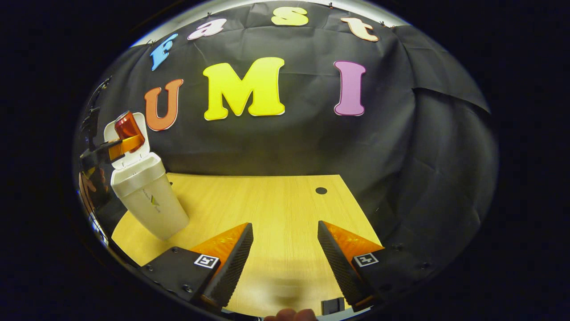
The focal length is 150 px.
As for the wooden table at column 267, row 210 and the point at column 232, row 171, the farther away is the point at column 232, row 171.
The camera sees the point at column 348, row 237 at a depth of 10 cm.
In this image, the depth of the point at column 175, row 106 is roughly 49 cm.
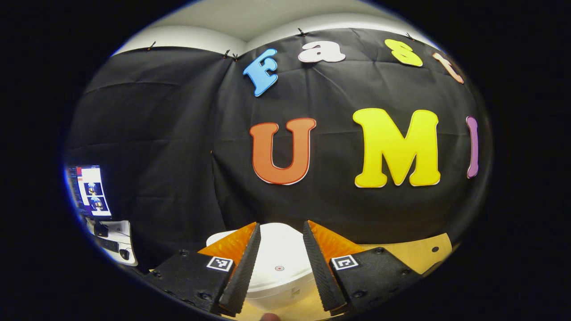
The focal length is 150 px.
As for the point at column 249, row 119 and the point at column 360, row 226, the farther away is the point at column 249, row 119.
The camera sees the point at column 336, row 133 at a depth of 47 cm.
In this image, the depth of the point at column 325, row 227 is roughly 51 cm.
